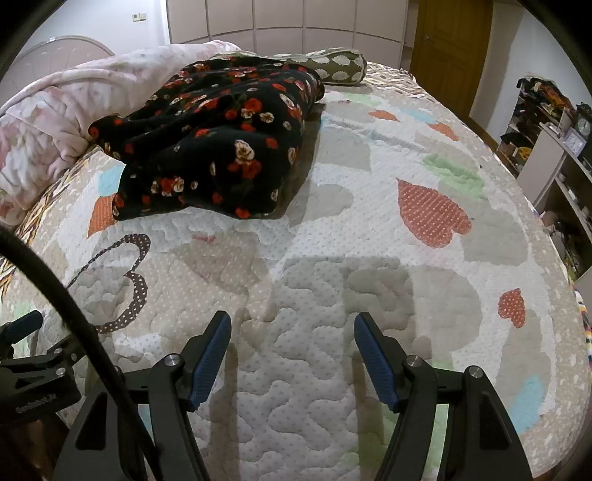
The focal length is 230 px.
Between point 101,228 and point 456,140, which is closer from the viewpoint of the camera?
point 101,228

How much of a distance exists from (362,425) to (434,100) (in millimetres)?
898

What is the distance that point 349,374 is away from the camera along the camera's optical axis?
0.119 metres

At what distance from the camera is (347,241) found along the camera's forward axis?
0.567 ft

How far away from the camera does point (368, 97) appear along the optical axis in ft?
1.358

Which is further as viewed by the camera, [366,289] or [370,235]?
[370,235]

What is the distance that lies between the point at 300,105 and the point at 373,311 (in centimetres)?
18.8

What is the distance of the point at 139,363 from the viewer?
115 millimetres

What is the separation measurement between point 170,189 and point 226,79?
16.3 cm

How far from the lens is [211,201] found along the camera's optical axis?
0.180 meters

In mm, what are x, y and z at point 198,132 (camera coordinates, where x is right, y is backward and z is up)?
(-70, -143, 92)

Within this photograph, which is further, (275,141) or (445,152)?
(445,152)

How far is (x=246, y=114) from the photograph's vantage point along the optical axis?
0.478 ft

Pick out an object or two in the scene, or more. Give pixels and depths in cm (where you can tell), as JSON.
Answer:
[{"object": "pink comforter", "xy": [55, 122]}, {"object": "black floral garment", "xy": [221, 147], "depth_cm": 13.4}, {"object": "wooden door", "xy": [448, 48]}]

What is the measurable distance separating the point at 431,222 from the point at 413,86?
35.21 inches

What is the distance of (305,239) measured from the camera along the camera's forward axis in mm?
174

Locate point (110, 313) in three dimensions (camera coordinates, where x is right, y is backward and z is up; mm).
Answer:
(-147, -136, -47)

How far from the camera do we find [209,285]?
6.01 inches
